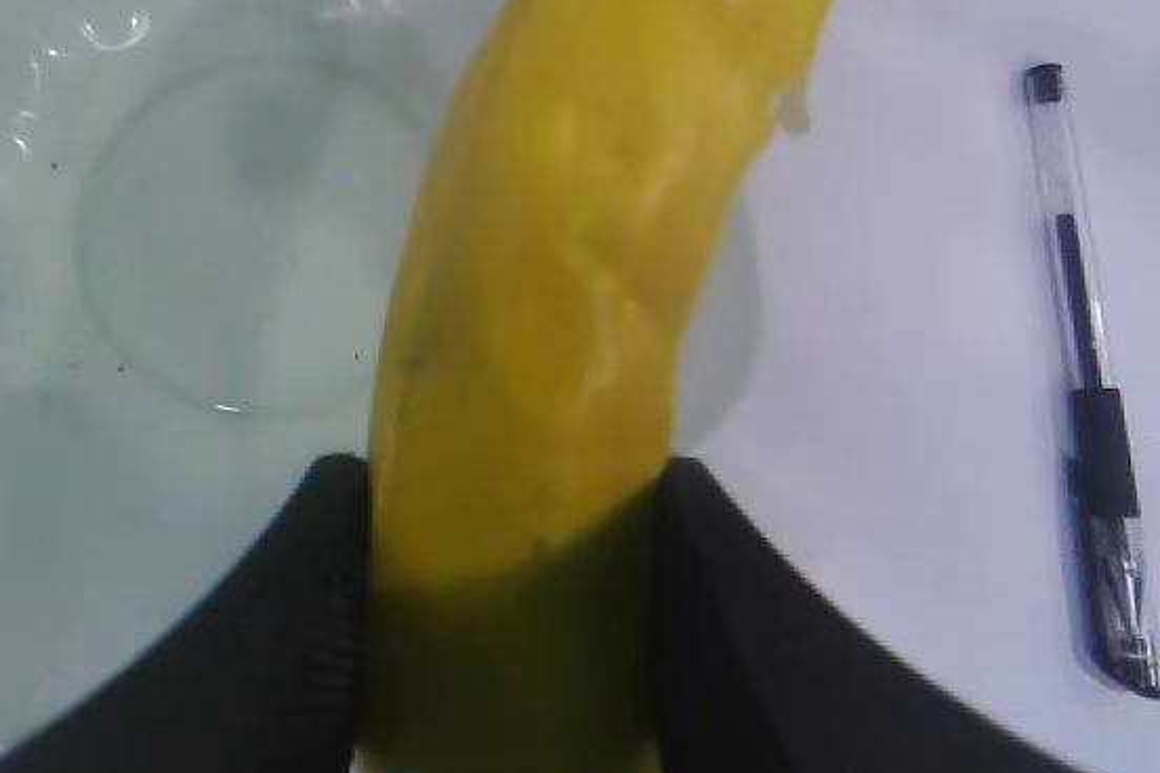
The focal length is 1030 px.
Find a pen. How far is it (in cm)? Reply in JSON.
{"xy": [1114, 589], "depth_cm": 23.1}
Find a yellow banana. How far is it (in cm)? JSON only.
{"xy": [610, 116], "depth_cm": 10.2}
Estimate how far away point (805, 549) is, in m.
0.24
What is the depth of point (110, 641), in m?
0.23
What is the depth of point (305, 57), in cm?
26.1
